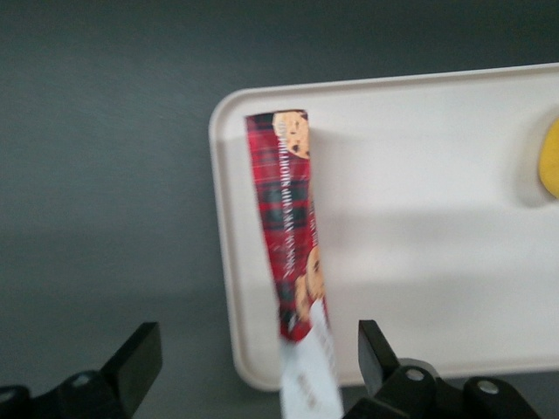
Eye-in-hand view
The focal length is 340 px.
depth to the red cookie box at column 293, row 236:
20.8cm
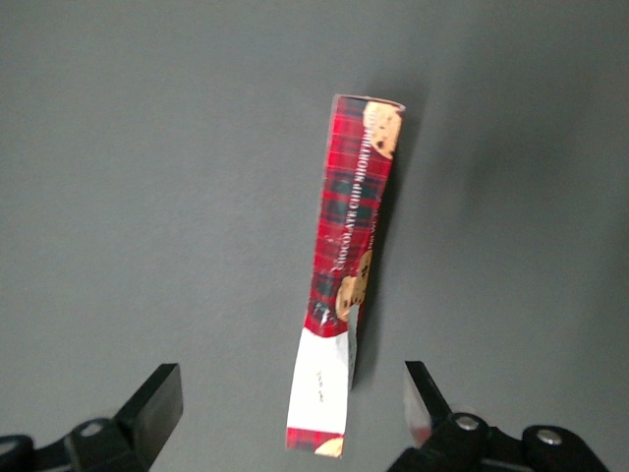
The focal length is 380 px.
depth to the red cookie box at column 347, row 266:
22.9cm
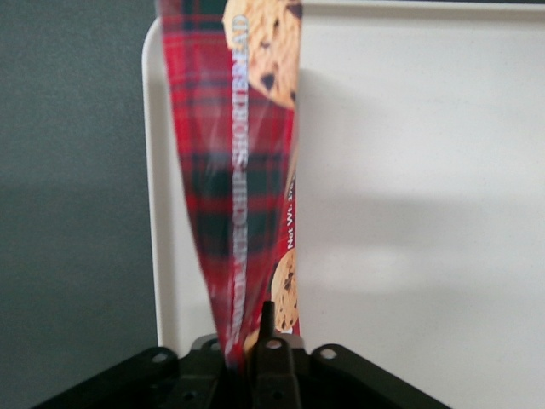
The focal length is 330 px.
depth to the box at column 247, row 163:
9.3cm
